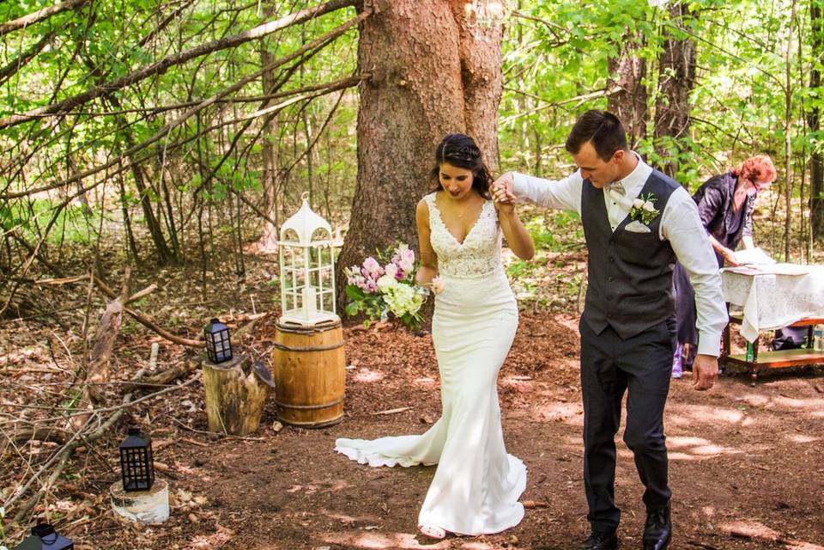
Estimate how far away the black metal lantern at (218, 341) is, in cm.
548.0
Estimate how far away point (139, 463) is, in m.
4.164
